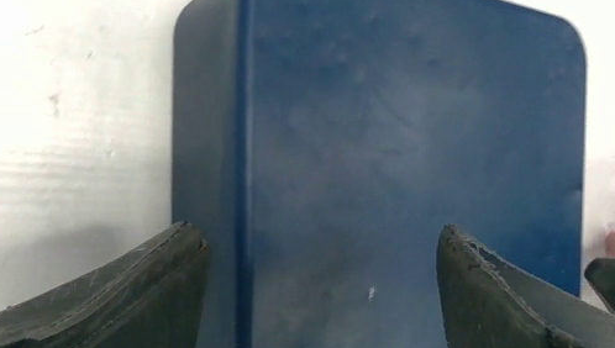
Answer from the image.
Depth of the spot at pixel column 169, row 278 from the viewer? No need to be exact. 12 cm.
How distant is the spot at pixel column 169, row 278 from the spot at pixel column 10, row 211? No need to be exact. 10 cm.
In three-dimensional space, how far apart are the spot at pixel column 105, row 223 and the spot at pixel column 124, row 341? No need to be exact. 12 cm.
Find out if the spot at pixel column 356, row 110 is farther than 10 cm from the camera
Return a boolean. True
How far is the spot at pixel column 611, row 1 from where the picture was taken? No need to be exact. 41 cm.
